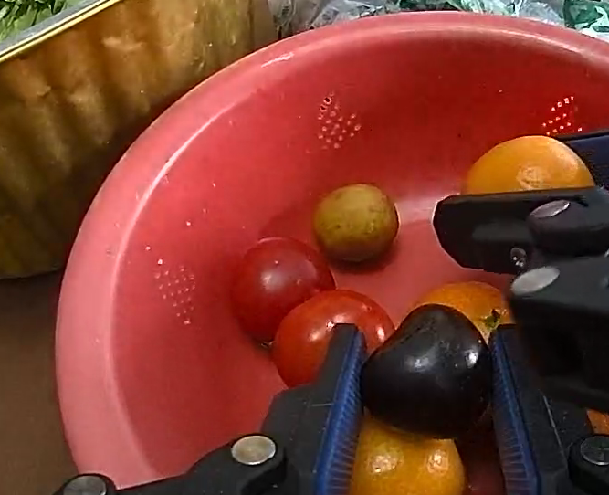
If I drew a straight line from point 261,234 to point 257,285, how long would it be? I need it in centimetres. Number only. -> 2.8
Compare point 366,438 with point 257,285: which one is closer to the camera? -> point 366,438
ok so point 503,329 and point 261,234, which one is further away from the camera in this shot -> point 261,234
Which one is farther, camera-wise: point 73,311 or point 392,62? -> point 392,62
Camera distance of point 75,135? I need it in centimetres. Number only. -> 16.1
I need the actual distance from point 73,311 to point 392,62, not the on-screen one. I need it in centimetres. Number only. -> 12.6
